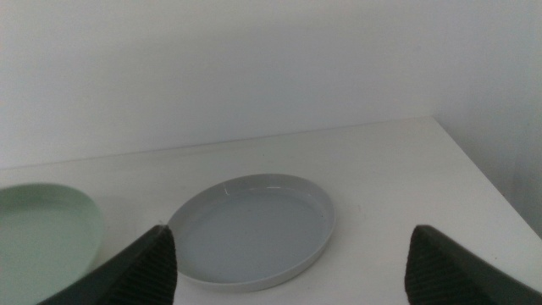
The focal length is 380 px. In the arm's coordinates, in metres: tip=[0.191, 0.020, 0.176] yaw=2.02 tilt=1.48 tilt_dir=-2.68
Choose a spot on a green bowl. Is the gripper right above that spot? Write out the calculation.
Green bowl: at (42, 237)
Spot straight below the gripper: below the image
Gap right in the image ≈ -0.297 m
Gap up in the image ≈ 0.270 m
Image right, in the arm's axes = (cos(yaw), sin(yaw)) = (cos(2.02), sin(2.02)) = (-0.434, 0.901)
Image up, in the arm's axes = (-sin(yaw), cos(yaw)) = (-0.901, -0.434)
Move = gap right × image right + gap up × image up = -0.297 × (-0.434, 0.901) + 0.270 × (-0.901, -0.434) = (-0.114, -0.385) m
New position = tip + move = (0.191, 0.020) + (-0.114, -0.385) = (0.077, -0.365) m
Distance to move = √((-0.114)² + (-0.385)²) = 0.402 m
Lined up (within 0.02 m)? 0.402 ≥ 0.02, so no
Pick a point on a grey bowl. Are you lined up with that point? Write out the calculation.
Grey bowl: at (253, 228)
Spot straight below the gripper: below the image
Gap right in the image ≈ -0.047 m
Gap up in the image ≈ 0.250 m
Image right, in the arm's axes = (cos(yaw), sin(yaw)) = (cos(2.02), sin(2.02)) = (-0.434, 0.901)
Image up, in the arm's axes = (-sin(yaw), cos(yaw)) = (-0.901, -0.434)
Move = gap right × image right + gap up × image up = -0.047 × (-0.434, 0.901) + 0.250 × (-0.901, -0.434) = (-0.205, -0.151) m
New position = tip + move = (0.191, 0.020) + (-0.205, -0.151) = (-0.014, -0.131) m
Distance to move = √((-0.205)² + (-0.151)²) = 0.255 m
Lined up (within 0.02 m)? 0.255 ≥ 0.02, so no
